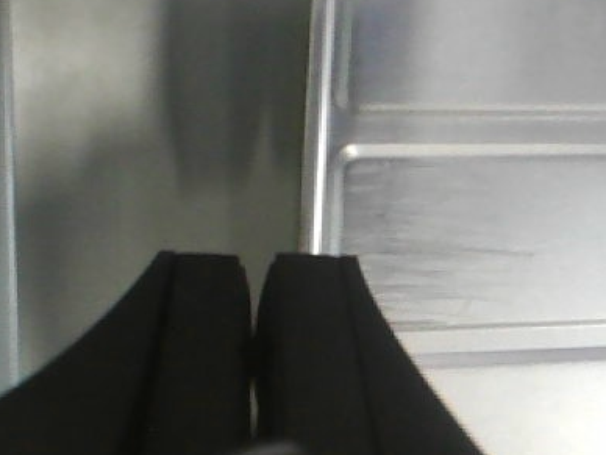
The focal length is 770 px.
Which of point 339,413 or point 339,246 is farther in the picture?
point 339,246

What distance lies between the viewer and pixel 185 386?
8.5 cm

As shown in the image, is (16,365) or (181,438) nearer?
(181,438)

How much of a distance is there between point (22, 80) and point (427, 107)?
0.080m

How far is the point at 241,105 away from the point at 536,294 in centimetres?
7.8

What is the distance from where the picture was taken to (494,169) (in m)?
0.165

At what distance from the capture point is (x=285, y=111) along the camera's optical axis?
0.152 m

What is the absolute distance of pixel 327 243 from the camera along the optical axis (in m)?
0.161

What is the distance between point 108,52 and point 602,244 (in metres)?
0.113

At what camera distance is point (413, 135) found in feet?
0.520

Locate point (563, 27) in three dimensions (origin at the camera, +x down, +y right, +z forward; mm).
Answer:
(-40, 51, 155)

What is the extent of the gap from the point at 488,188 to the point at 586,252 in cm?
2.8

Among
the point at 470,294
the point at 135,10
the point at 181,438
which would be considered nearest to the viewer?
the point at 181,438

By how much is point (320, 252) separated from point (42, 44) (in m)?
0.069

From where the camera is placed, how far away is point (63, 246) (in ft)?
0.499

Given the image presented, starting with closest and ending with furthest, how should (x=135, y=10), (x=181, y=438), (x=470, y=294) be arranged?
(x=181, y=438)
(x=135, y=10)
(x=470, y=294)

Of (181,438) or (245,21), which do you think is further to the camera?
(245,21)

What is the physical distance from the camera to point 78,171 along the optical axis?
148mm

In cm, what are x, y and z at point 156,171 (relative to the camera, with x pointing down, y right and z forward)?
(-1.1, -2.9, 15.2)

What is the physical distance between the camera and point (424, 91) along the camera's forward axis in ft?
0.509

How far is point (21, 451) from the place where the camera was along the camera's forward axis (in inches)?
2.64

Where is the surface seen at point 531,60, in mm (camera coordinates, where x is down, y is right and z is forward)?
(-34, 46, 156)
